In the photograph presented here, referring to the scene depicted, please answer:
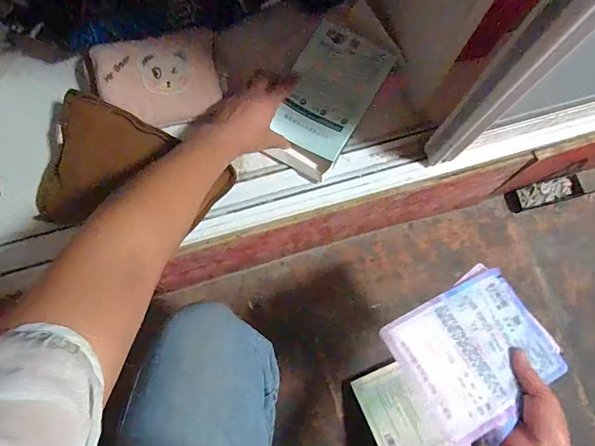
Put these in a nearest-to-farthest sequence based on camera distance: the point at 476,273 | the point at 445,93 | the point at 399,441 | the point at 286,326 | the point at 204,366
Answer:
the point at 204,366 < the point at 476,273 < the point at 445,93 < the point at 399,441 < the point at 286,326

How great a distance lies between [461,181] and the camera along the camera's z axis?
602 mm

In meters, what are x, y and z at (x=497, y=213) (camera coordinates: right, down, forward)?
(0.398, -0.018, 0.764)

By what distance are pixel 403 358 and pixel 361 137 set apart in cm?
30.3

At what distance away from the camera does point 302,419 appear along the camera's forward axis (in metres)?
0.682

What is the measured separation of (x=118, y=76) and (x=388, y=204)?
1.367ft

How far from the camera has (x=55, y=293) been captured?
256 mm

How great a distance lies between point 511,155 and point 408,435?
1.498ft

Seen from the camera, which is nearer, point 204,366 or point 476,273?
point 204,366

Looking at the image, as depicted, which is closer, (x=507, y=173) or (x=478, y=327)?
(x=478, y=327)

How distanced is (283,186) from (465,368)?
31.3cm

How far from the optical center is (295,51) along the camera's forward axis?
1.829 ft

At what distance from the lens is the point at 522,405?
39.3 cm

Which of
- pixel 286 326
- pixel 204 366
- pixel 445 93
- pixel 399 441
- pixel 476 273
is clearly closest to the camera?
pixel 204 366

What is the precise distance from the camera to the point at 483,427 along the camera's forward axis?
38.2cm

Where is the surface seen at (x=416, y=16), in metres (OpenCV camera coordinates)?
(0.159, -0.277, 0.517)

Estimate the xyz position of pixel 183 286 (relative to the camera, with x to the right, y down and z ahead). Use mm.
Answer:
(-198, 111, 675)

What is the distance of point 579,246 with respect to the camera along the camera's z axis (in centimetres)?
74.3

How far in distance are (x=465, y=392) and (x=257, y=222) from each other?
0.317 metres

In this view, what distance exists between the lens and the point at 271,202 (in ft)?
1.757

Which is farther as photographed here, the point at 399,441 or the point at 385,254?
the point at 385,254

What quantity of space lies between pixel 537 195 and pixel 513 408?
51.1 cm

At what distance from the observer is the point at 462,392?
1.298 feet
